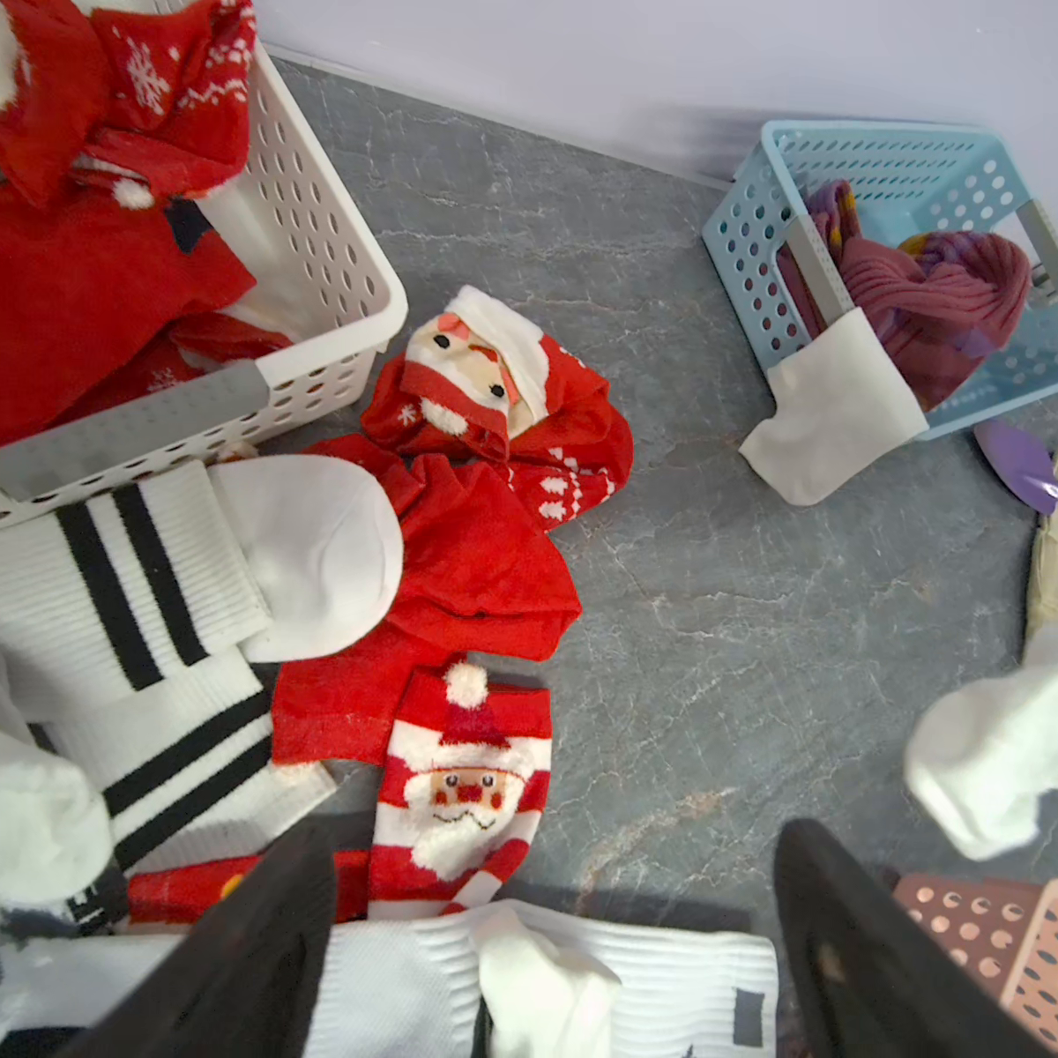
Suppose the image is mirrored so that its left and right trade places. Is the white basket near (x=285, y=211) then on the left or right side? Right
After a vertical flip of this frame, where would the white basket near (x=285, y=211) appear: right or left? Left
